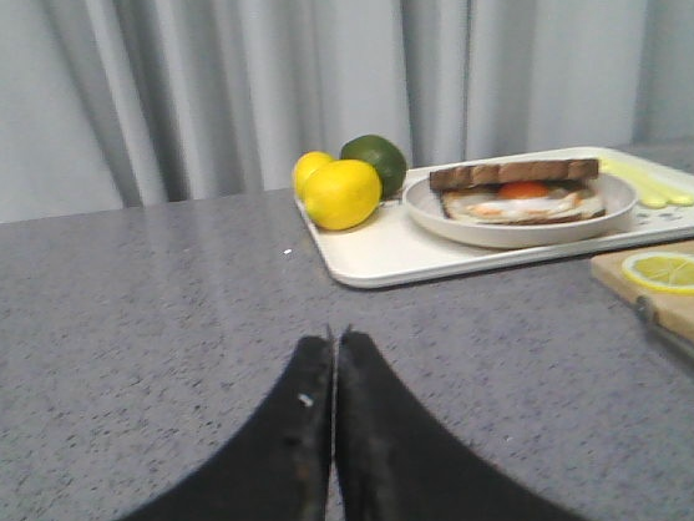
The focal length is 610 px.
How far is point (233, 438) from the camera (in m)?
0.081
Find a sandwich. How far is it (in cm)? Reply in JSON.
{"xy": [523, 191], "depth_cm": 53.7}
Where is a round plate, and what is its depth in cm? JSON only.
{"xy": [618, 193], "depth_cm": 55.1}
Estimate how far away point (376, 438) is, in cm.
7.9
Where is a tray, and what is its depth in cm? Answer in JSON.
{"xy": [388, 252], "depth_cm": 52.0}
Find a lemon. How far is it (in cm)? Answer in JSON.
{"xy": [342, 191], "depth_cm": 55.2}
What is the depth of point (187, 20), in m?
0.670
